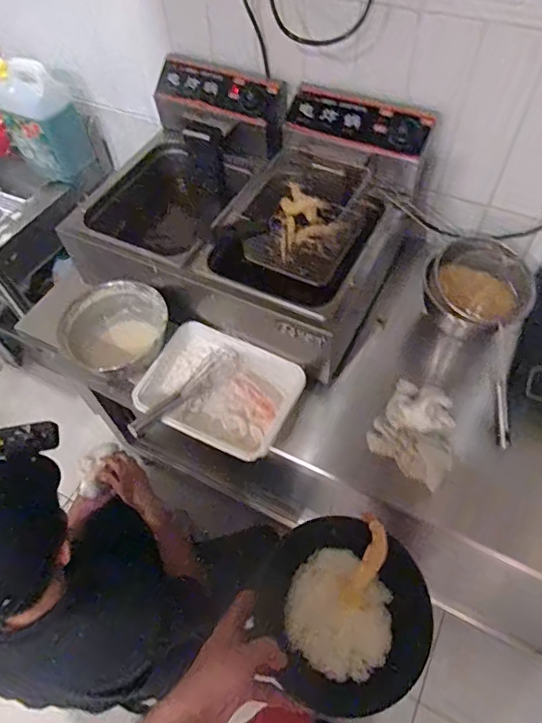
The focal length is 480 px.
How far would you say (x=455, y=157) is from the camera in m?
0.92

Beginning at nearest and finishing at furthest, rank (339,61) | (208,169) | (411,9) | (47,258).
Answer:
1. (411,9)
2. (339,61)
3. (208,169)
4. (47,258)

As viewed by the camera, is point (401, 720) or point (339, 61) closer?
point (339, 61)

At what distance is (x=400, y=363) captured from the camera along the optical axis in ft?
3.48

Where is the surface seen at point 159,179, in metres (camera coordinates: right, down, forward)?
(-0.235, -0.383, 1.006)

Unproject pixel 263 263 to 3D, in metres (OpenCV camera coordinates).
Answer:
(-0.013, -0.177, 0.861)

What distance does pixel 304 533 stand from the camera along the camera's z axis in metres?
0.57

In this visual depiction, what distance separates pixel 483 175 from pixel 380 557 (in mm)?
759

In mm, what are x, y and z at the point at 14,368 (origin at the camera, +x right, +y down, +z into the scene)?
(-1083, 29, 2019)

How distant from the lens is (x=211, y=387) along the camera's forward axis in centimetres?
90.2

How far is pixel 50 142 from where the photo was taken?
1.20 meters

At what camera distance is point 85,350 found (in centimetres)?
96.5

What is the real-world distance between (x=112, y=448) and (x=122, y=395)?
0.39 meters

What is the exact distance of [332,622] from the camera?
51.9cm

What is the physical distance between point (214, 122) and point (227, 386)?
1.805 feet

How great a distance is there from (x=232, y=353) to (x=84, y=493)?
60.5 centimetres

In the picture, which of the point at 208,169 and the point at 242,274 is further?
the point at 208,169

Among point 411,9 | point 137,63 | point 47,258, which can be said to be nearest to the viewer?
point 411,9

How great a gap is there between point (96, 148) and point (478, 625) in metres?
1.71

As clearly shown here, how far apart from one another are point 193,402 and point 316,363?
0.781 ft

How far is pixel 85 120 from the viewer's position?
1.26 meters

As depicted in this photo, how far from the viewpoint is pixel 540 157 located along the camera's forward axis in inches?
33.86

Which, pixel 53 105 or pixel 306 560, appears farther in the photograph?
pixel 53 105
